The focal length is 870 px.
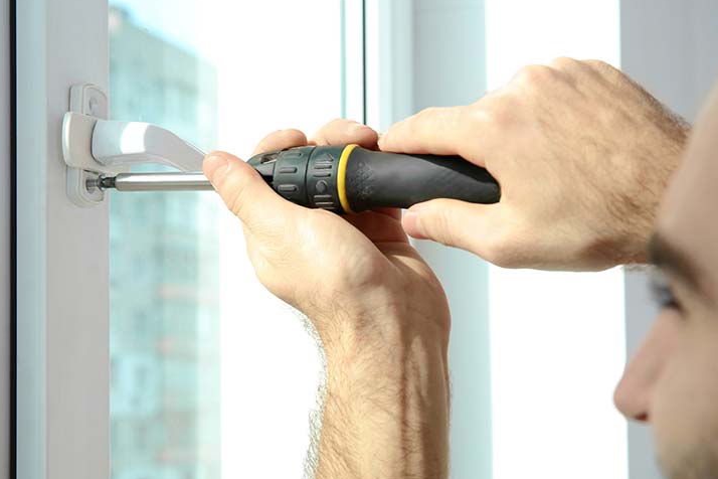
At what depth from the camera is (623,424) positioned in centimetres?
97

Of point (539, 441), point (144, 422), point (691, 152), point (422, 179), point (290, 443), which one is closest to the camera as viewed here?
point (691, 152)

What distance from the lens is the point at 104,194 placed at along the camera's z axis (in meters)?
0.60

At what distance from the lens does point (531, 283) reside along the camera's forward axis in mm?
1012

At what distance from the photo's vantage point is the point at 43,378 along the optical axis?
1.77 ft

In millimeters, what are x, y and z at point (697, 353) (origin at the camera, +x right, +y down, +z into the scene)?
(90, 30, 233)

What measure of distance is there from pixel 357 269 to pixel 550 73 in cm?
16

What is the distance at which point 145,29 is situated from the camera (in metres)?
0.67

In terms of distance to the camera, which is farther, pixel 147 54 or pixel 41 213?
pixel 147 54

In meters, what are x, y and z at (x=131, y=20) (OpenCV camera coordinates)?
(-0.17, -0.16, 0.65)

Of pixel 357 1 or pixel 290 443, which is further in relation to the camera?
pixel 357 1

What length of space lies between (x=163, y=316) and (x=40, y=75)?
0.23 metres

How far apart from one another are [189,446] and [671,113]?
1.52 ft

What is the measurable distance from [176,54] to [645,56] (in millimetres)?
590

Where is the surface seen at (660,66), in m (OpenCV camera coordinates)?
(0.37, -0.21, 1.08)

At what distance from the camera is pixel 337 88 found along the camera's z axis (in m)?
1.02

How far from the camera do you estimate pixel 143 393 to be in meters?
0.67

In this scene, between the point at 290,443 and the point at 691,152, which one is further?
the point at 290,443

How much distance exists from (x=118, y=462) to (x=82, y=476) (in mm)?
71

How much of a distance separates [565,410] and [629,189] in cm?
56

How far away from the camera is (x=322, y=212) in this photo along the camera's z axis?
0.51 meters

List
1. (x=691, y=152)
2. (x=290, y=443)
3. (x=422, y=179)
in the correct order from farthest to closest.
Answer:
(x=290, y=443), (x=422, y=179), (x=691, y=152)

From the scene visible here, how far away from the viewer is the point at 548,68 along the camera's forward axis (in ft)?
1.70
